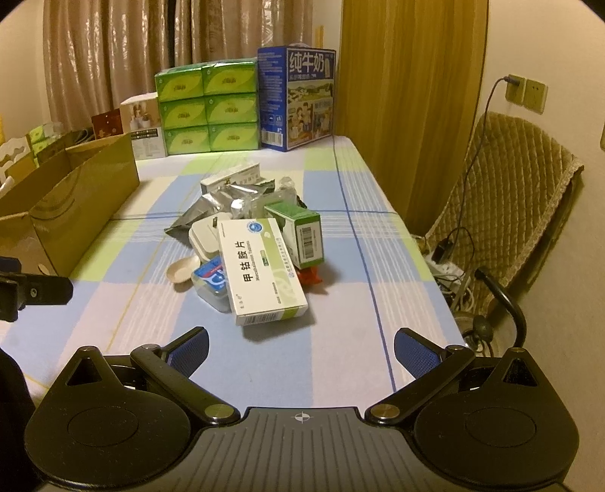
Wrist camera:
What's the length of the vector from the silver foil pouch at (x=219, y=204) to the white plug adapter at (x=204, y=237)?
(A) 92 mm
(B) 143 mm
(A)
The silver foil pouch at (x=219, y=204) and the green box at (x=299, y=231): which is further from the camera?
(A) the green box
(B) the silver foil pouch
(B)
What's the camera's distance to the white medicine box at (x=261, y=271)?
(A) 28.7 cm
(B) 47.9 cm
(A)
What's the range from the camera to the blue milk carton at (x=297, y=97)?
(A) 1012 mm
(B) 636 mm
(B)
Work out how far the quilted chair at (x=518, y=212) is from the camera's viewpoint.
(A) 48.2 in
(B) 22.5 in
(B)
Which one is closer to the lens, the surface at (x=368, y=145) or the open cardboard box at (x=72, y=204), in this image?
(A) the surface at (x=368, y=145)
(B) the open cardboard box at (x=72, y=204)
(B)
